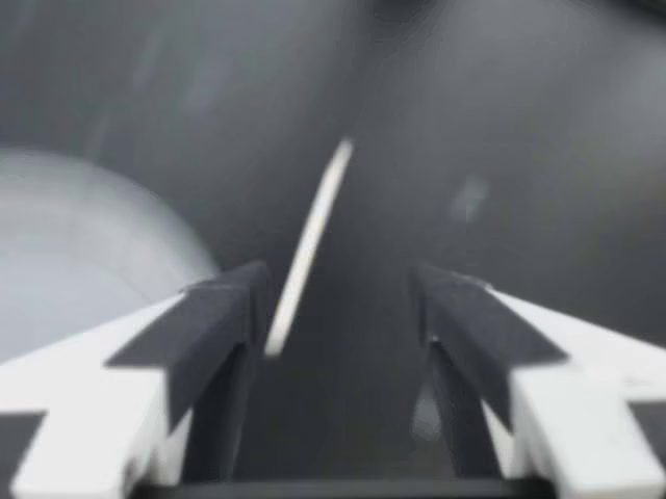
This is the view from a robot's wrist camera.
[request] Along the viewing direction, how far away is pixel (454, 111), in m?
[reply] 0.532 metres
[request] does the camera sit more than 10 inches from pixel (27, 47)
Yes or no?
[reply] yes
